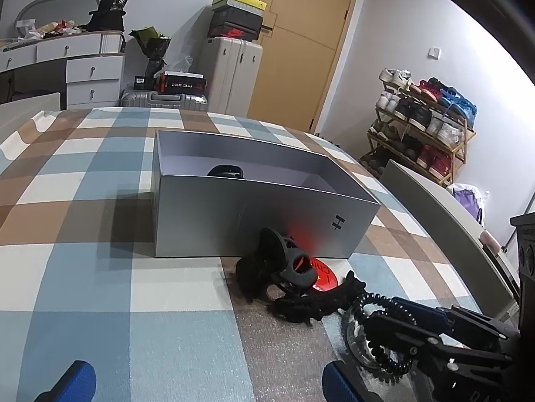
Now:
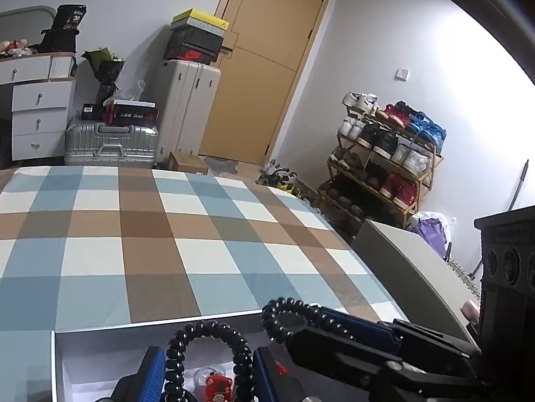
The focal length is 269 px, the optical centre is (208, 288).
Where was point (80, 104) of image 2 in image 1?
[131, 77]
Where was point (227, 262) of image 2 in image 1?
hidden
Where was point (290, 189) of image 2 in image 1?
hidden
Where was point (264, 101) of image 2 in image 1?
[306, 77]
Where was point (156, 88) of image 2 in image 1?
[203, 63]
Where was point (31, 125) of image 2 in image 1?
[85, 95]
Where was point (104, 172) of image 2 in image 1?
[168, 111]
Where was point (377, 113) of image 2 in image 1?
[411, 87]
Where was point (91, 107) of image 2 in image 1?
[142, 78]
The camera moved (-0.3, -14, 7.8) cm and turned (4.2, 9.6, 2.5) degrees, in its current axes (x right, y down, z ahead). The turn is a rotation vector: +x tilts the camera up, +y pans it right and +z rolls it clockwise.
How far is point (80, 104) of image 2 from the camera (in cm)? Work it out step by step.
Same point in image 1: (131, 77)
Lens distortion: too large to triangulate
Estimated depth ≈ 134.4 cm
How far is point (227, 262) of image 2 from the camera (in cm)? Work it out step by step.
Same point in image 1: hidden, so can't triangulate
Estimated depth ≈ 31.4 cm
